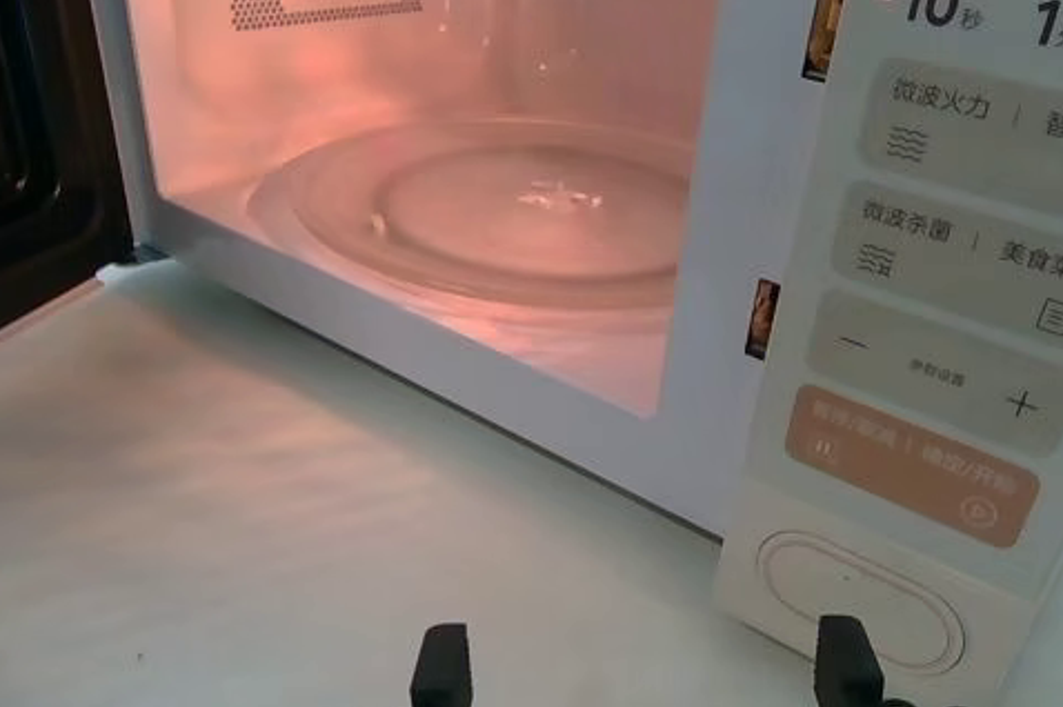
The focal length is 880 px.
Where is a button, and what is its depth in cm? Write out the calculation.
Location: (812, 574)
Endpoints: (759, 551), (962, 653)
Apparent size = sqrt((962 - 759)^2 + (653 - 551)^2) = 227 px
Physical size ≈ 5.5 cm
Depth = focal length * physical size / apparent size = 880 * 5.5 / 227 = 21.3 cm
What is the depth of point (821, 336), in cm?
20.2
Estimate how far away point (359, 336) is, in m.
0.342
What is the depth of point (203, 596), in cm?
26.3
